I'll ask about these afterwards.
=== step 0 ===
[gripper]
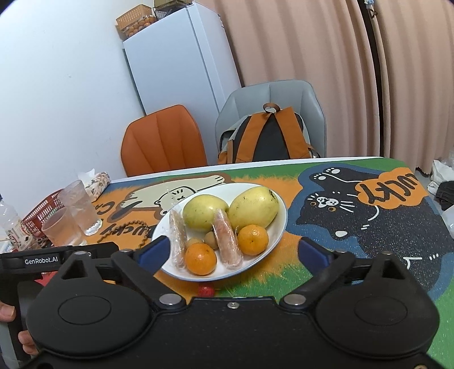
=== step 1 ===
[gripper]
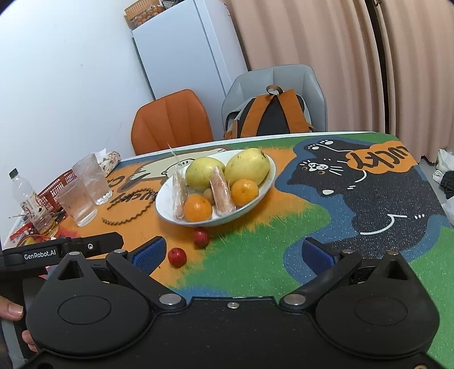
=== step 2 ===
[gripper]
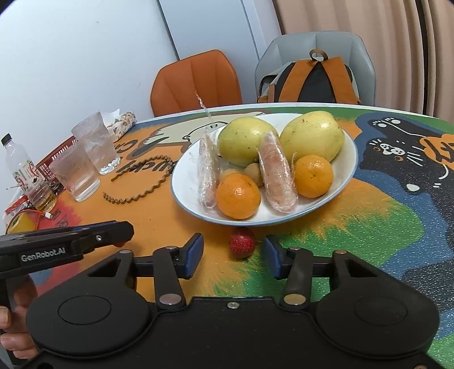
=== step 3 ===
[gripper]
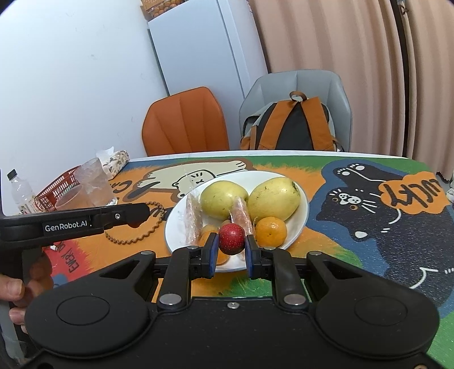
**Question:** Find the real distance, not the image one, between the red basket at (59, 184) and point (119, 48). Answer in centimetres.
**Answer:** 81.6 centimeters

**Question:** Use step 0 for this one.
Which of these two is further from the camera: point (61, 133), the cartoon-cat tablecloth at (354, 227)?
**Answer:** point (61, 133)

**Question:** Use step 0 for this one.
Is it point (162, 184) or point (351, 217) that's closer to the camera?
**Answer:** point (351, 217)

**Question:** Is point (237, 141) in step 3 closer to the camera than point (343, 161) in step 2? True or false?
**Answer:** false

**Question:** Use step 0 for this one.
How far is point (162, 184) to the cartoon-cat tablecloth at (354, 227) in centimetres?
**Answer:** 49.0 centimeters

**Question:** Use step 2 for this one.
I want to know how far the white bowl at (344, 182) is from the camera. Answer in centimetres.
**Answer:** 15.7 centimeters

